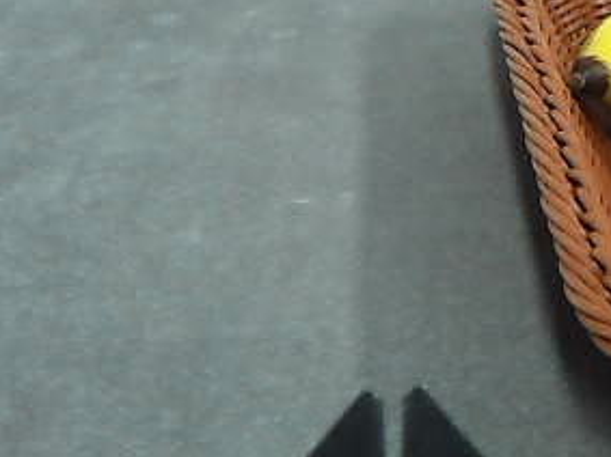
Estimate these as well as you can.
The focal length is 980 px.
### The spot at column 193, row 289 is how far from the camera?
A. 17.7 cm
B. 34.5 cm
B.

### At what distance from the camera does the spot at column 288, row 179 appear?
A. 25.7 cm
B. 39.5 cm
B.

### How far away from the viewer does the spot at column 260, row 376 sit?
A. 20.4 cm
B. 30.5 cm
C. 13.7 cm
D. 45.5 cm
B.

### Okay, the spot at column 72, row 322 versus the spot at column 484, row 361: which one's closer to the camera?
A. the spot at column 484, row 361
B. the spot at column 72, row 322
A.

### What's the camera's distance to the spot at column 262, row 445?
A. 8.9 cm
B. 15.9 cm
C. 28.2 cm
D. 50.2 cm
C.

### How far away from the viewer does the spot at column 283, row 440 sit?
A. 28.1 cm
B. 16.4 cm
A.

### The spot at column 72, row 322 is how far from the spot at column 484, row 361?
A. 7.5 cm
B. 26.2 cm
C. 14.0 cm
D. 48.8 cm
C.

